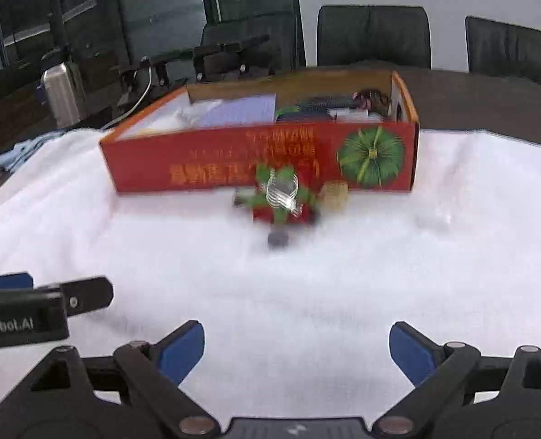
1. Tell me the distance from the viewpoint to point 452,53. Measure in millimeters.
2228 millimetres
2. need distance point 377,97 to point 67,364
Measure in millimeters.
404 millimetres
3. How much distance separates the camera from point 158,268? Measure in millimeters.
249 millimetres
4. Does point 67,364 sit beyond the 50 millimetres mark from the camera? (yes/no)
yes
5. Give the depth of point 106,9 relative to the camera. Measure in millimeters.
2969 millimetres
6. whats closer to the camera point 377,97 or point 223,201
point 223,201
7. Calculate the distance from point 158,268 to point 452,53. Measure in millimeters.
2872 millimetres
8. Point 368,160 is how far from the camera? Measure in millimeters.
275 millimetres
